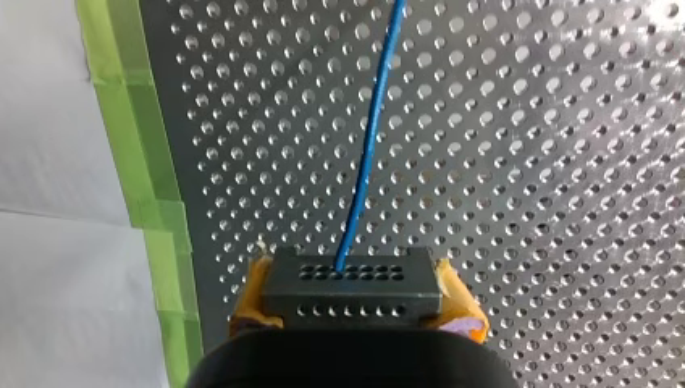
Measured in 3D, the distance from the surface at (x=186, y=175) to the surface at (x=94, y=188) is 3 in.
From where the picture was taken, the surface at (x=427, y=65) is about 12 in away.
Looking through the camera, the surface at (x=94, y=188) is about 16 in away.
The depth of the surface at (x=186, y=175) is 15 in.
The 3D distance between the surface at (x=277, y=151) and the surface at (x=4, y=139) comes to 9 in.
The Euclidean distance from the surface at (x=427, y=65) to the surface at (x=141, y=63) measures 8 in.
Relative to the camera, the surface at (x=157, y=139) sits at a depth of 15 in.
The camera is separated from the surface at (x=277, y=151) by 14 in.
